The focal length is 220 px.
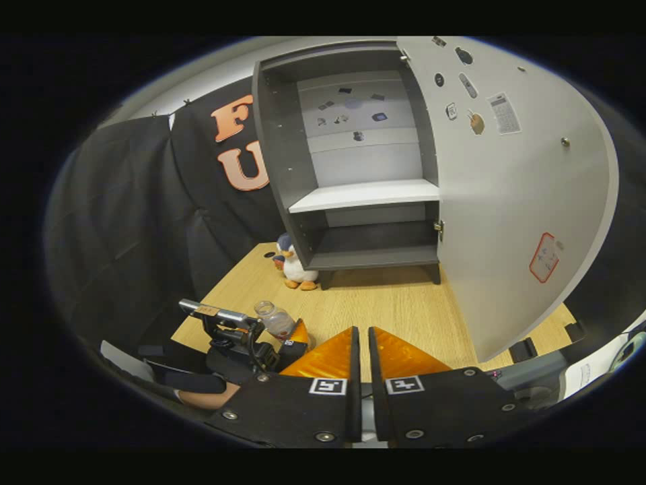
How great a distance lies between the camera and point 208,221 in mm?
842

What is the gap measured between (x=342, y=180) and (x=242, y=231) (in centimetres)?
56.6

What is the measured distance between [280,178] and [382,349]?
0.330 m

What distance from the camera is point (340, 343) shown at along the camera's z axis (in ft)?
0.373

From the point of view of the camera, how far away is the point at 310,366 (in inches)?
3.52

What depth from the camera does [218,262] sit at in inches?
36.84

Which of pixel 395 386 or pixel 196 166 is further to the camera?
pixel 196 166

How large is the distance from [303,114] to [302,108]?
0.067ft

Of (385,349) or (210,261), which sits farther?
(210,261)

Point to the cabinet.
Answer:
[370, 195]

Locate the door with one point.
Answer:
(510, 203)

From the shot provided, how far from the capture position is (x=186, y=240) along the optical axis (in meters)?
0.868

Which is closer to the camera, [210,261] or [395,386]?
[395,386]

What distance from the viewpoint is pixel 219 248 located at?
90.3 cm

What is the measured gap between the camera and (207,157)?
725 mm

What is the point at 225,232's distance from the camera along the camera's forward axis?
87.3 cm

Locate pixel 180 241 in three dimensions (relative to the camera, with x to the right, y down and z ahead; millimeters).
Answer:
(-693, -11, 866)

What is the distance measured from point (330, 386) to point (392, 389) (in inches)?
0.92

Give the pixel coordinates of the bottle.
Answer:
(273, 318)

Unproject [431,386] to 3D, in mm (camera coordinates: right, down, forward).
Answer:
(37, 61, 55)
